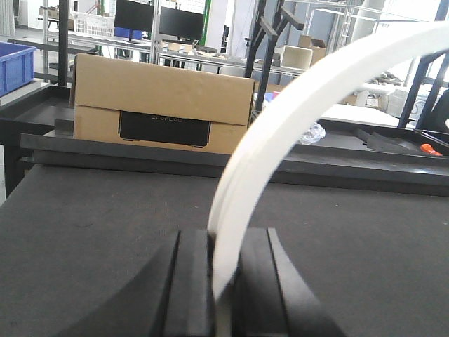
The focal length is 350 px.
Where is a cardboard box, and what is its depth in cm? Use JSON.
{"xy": [162, 106], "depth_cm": 90.0}
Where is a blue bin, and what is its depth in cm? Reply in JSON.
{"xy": [14, 67], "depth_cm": 142.4}
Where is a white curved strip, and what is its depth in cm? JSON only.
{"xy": [280, 119], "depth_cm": 8.5}
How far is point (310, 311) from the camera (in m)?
0.073
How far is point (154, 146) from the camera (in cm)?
92.7
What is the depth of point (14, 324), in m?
0.462
